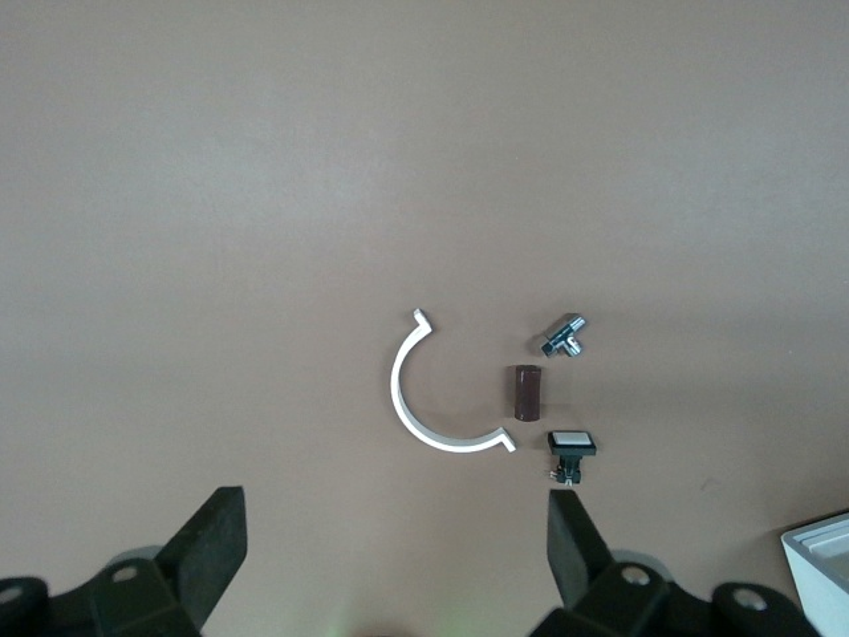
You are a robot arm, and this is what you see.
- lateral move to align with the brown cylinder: Right by 12.1 cm
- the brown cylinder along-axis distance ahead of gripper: 42.3 cm
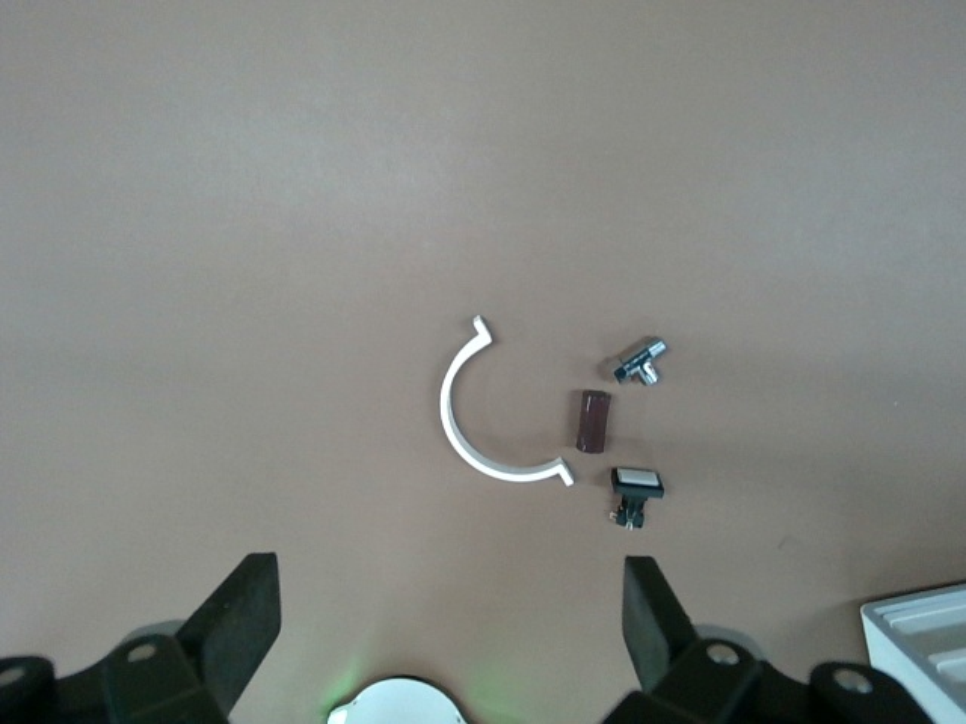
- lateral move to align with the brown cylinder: Right by 11.8 cm
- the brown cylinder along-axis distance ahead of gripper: 42.8 cm
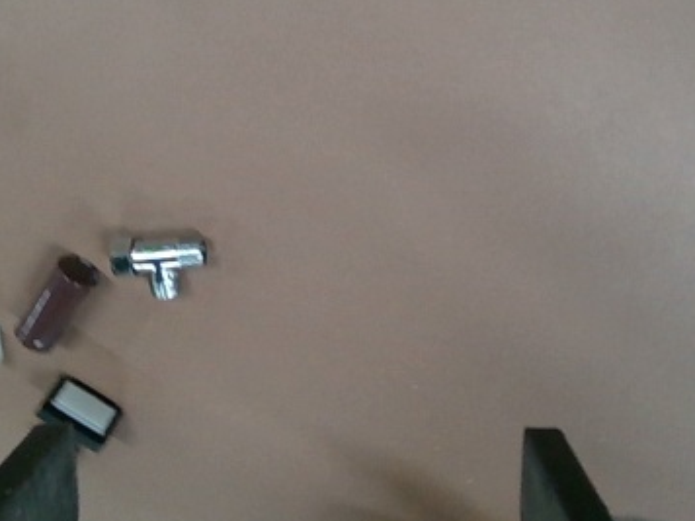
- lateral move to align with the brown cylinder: Left by 16.3 cm
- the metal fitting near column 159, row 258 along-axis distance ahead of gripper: 31.0 cm
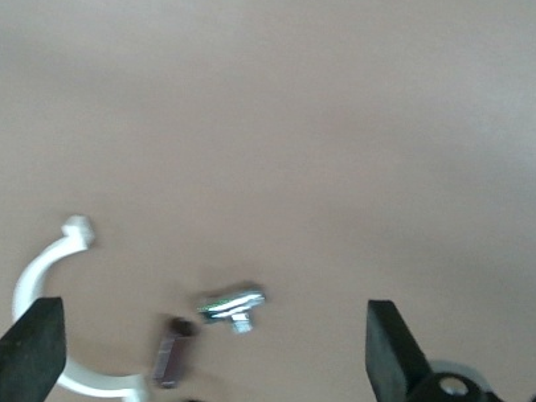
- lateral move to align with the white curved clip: Left by 16.0 cm
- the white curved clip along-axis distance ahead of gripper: 32.5 cm
